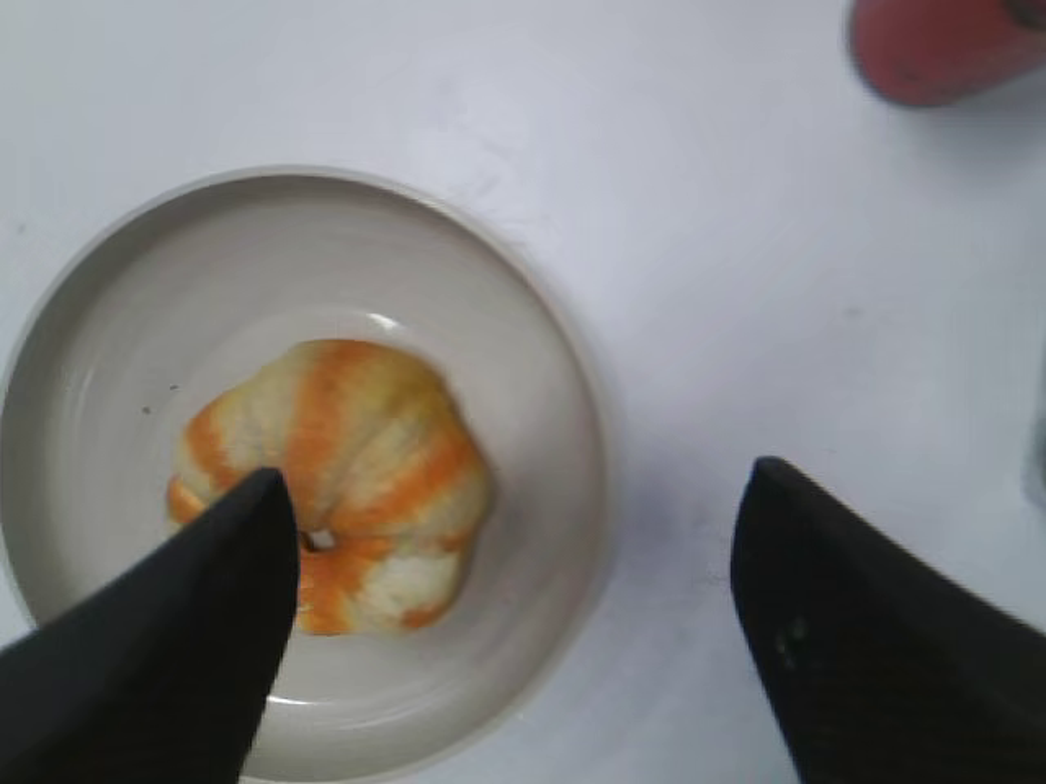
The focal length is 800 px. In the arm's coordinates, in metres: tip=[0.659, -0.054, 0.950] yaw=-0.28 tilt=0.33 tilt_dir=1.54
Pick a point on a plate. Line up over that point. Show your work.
Plate: pixel (540, 376)
Where the gripper would land: (549, 386)
Error right in the image ~ -0.003 m
Error up in the image ~ 0.003 m
Image right, in the arm's axes = (cos(yaw), sin(yaw)) = (cos(-0.28), sin(-0.28)) = (0.961, -0.276)
Image up, in the arm's axes = (-sin(yaw), cos(yaw)) = (0.276, 0.961)
Move = error right * image right + error up * image up = -0.003 * (0.961, -0.276) + 0.003 * (0.276, 0.961) = (-0.002, 0.004) m
New position = tip + move = (0.659, -0.054) + (-0.002, 0.004) = (0.657, -0.050) m
Distance to move = sqrt((-0.002)**2 + 0.004**2) = 0.004 m
Already lined up (within 0.02 m)? 0.004 < 0.02, so yes
